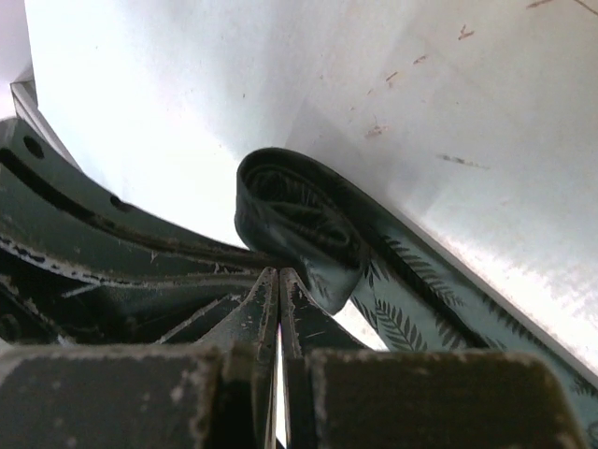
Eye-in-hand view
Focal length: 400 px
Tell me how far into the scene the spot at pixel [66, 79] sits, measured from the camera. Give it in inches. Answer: around 13.4 inches
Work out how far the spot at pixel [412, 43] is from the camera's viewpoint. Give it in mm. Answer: around 130 millimetres
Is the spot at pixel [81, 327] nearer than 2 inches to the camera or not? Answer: no
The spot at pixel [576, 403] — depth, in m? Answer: around 0.031 metres
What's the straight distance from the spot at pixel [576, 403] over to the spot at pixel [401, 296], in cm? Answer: around 12.7 centimetres
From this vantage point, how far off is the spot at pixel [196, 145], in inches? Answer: around 9.3 inches
